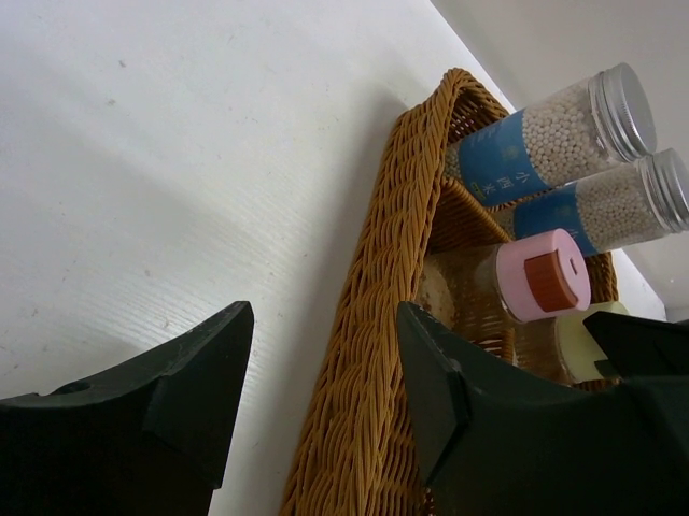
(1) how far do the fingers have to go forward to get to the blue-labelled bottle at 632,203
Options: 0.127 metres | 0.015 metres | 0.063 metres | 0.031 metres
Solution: 0.127 metres
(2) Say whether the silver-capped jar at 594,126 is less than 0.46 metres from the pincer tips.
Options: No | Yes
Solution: Yes
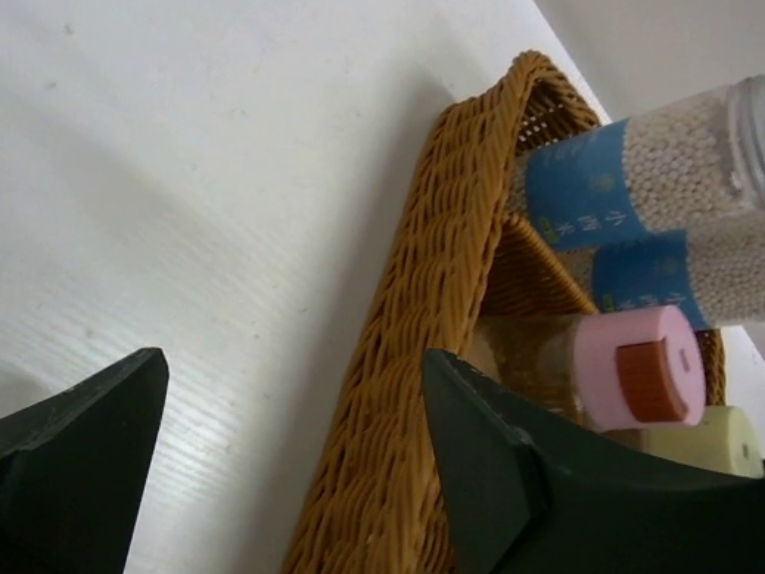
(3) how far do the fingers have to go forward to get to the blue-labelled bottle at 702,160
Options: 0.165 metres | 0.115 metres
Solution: 0.115 metres
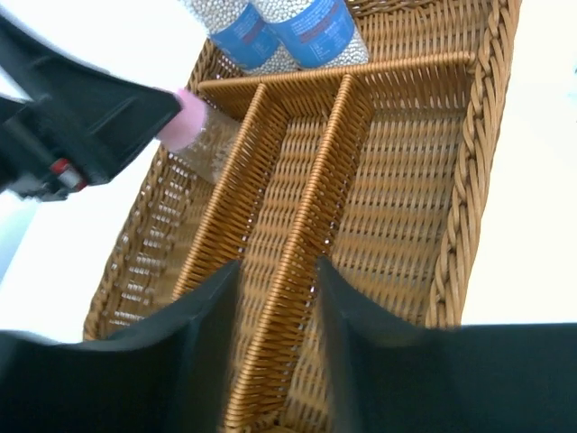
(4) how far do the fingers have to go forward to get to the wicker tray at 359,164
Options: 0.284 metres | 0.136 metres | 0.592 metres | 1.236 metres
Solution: 0.136 metres
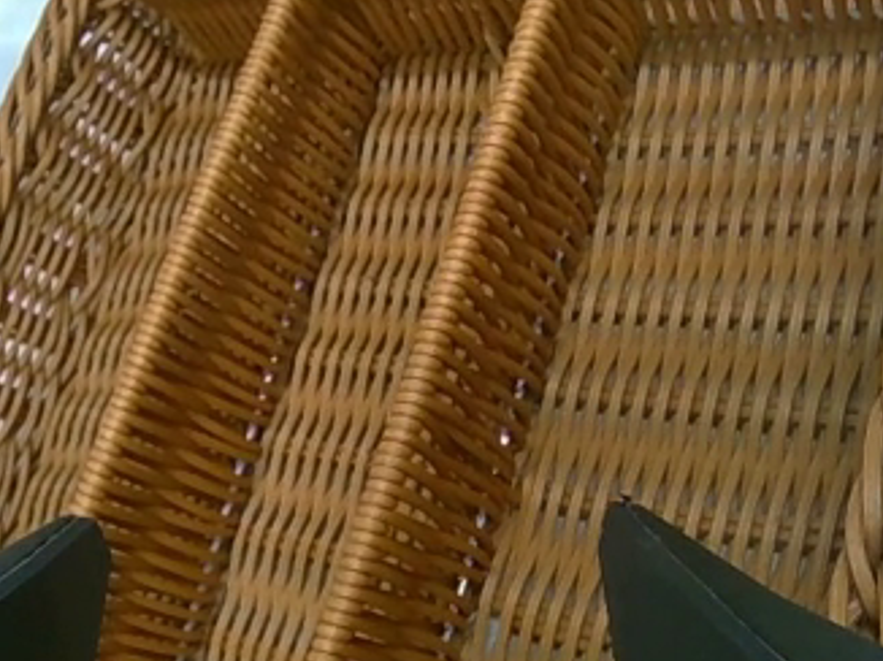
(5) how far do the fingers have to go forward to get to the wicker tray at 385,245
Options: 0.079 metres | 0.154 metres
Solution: 0.154 metres
